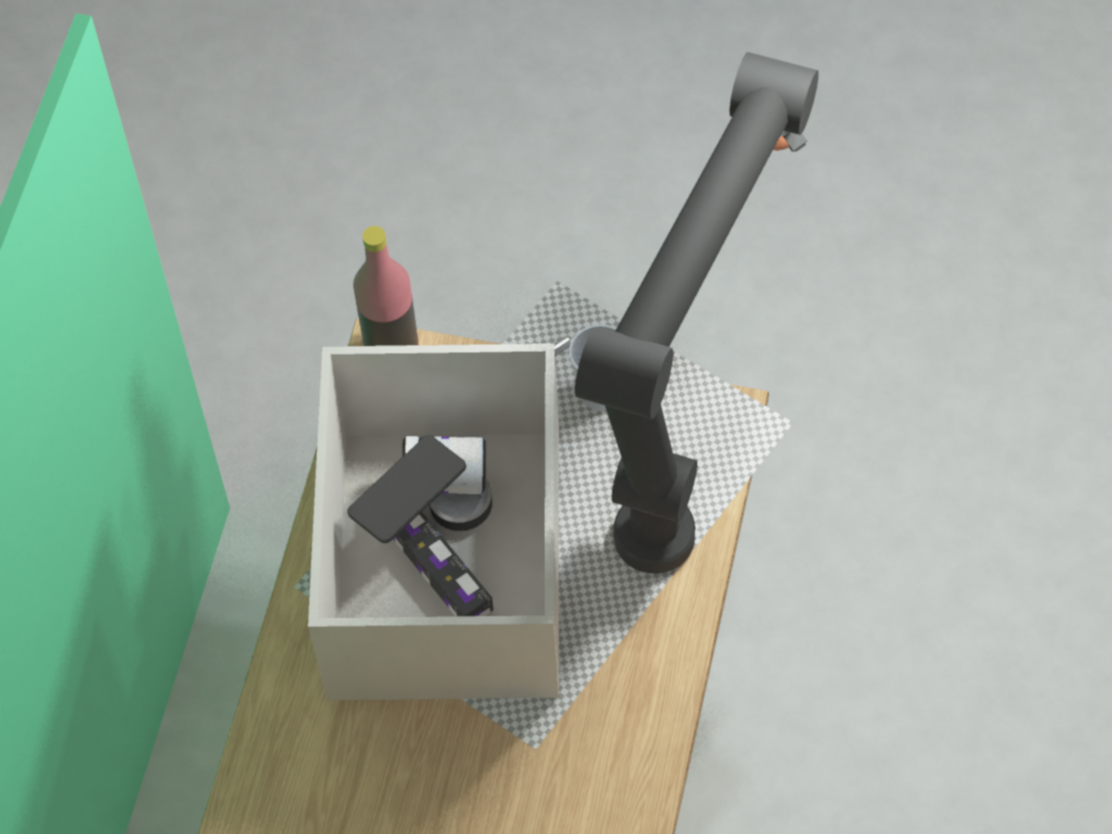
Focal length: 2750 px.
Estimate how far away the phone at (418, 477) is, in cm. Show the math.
Real span: about 15.6 cm
Opposite edges: (364, 529), (449, 448)
Span in pixels = sqrt((449 - 364)^2 + (529 - 448)^2) = 117 px
Depth = focal length * real span / span in pixels = 2750 * 15.6 / 117 = 366.7 cm
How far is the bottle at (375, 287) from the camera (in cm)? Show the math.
Real span: about 7.3 cm
Opposite edges: (354, 291), (409, 283)
Span in pixels = sqrt((409 - 354)^2 + (291 - 283)^2) = 56 px
Depth = focal length * real span / span in pixels = 2750 * 7.3 / 56 = 358.5 cm
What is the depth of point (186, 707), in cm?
431.4
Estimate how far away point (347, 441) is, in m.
3.743
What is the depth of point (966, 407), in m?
4.542
